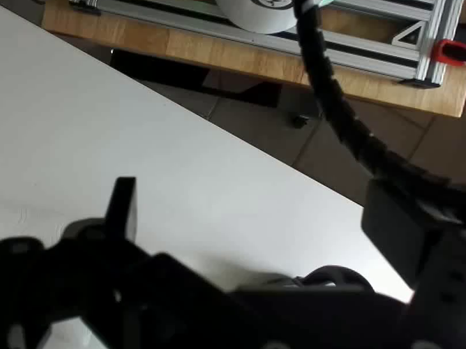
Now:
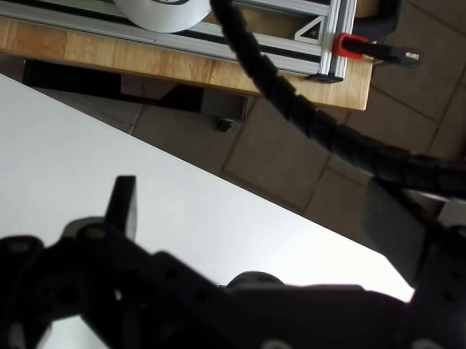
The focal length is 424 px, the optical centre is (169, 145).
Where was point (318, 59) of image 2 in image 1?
[415, 64]
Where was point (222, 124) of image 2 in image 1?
[297, 121]
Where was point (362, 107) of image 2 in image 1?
[457, 114]
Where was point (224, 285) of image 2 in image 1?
[301, 276]
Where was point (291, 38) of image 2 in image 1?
[388, 42]
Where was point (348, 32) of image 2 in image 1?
[449, 38]
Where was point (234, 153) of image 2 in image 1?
[307, 148]
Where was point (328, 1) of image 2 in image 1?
[431, 6]
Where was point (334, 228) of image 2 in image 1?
hidden
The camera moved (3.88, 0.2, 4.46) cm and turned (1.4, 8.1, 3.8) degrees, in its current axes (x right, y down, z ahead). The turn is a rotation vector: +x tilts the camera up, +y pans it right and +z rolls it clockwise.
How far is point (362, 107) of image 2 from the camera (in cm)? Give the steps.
Same point in image 1: (457, 114)
Lens distortion: small
Corrected for the turn = (457, 114) rotated by (-1.4, -8.1, -3.8) degrees = (374, 111)
Parallax in x = 374 − 362 = 12 px
Pixels from centre = 374 − 169 = 205 px
Depth = (focal length × move right − pixels from centre × move ahead) / parallax = (424 × 3.88 − 205 × 4.46) / 12 = (1645.12 − 914.3) / 12 = 730.82 / 12 = 60.9 cm
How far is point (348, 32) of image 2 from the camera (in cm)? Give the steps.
Same point in image 1: (449, 38)
Lens distortion: small
Corrected for the turn = (449, 38) rotated by (-1.4, -8.1, -3.8) degrees = (362, 42)
Parallax in x = 362 − 348 = 14 px
Pixels from centre = 362 − 169 = 193 px
Depth = (focal length × move right − pixels from centre × move ahead) / parallax = (424 × 3.88 − 193 × 4.46) / 14 = (1645.12 − 860.78) / 14 = 784.34 / 14 = 56.0 cm
